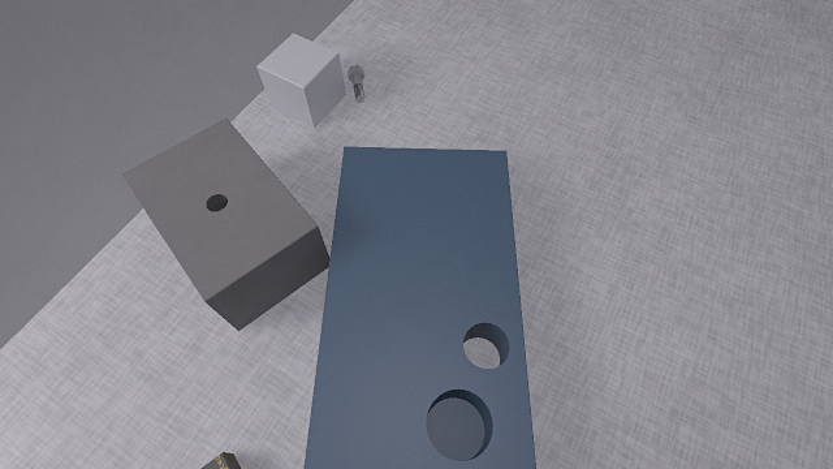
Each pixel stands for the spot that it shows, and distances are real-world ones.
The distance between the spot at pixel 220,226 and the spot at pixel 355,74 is 185 mm.
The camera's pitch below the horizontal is 61°.
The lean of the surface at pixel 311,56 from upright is 90°.
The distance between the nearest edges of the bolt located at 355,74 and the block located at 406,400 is 68 mm.
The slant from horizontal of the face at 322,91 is 90°.
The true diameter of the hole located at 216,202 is 12 mm.
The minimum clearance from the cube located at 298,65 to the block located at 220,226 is 55 mm.
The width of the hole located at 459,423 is 34 mm.
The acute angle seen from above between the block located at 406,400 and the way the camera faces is 0°.
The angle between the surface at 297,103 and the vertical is 0°.
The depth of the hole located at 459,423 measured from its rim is 29 mm.
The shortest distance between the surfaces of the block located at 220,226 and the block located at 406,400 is 4 mm.
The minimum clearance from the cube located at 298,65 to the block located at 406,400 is 52 mm.
